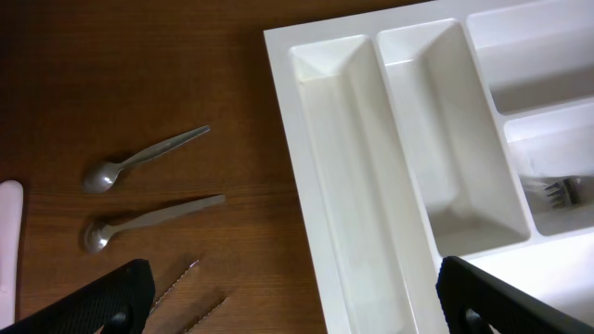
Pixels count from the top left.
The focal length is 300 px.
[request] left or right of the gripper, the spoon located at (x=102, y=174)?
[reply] Left.
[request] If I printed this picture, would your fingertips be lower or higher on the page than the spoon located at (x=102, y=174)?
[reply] Lower.
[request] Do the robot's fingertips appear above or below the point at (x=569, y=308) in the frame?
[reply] Above.
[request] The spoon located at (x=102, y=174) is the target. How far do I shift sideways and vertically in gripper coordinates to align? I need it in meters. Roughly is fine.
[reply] 0.18 meters left / 0.05 meters down.
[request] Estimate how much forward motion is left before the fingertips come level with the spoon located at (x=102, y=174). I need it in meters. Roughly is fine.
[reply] 0.17 meters.
